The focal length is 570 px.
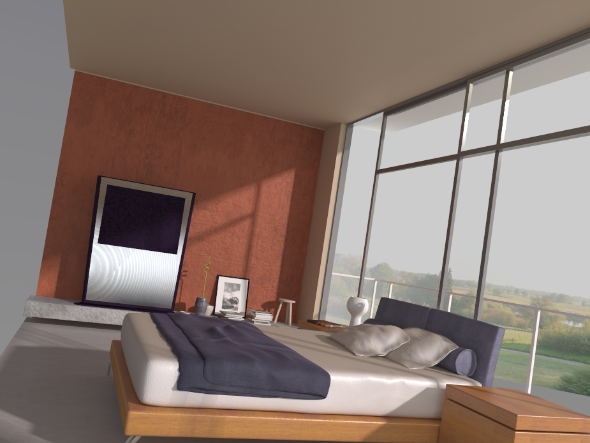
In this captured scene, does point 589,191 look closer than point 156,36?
No

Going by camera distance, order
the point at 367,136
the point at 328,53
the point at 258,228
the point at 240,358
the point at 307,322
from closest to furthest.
the point at 240,358
the point at 328,53
the point at 307,322
the point at 258,228
the point at 367,136

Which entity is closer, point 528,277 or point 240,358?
point 240,358

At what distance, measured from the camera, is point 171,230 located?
7.21 metres

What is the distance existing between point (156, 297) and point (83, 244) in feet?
3.86

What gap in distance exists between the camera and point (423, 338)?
4143mm

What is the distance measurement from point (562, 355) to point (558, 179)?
6.93 metres

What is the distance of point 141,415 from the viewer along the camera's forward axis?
2.90 metres

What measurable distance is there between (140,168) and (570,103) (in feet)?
67.2

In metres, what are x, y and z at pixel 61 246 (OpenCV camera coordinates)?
(-2.94, 0.31, 7.16)

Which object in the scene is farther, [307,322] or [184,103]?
[184,103]

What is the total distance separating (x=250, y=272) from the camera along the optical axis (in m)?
8.01

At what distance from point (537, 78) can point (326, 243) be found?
140 inches

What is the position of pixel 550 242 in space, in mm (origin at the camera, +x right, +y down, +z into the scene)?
(10170, 825, 22342)

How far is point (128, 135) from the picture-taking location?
7458 millimetres

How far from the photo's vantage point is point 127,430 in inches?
113

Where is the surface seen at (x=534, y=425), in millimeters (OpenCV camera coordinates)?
(1264, 1074, 2950)

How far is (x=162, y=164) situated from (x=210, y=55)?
7.01ft

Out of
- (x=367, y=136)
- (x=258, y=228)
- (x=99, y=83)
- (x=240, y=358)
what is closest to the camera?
(x=240, y=358)

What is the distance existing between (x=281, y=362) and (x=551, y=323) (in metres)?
21.6

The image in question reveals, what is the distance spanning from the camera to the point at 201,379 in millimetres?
3040

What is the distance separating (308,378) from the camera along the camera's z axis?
10.6ft

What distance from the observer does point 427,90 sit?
5.97m
